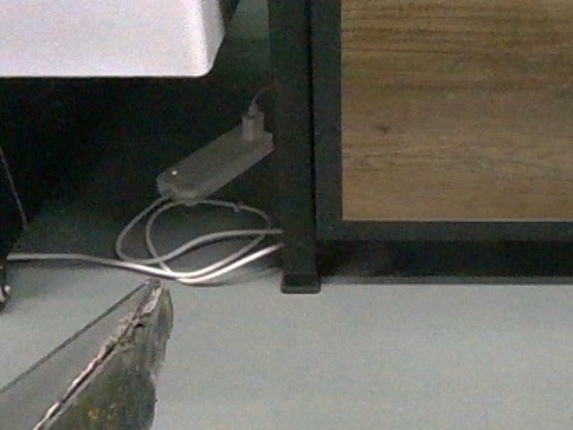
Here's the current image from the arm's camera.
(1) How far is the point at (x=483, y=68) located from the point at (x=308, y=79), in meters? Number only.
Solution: 0.179
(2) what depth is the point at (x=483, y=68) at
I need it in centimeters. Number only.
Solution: 65.8
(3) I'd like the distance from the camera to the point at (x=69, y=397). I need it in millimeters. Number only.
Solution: 78
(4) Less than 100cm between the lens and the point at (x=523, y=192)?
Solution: yep
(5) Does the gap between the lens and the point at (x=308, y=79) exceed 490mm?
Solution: yep
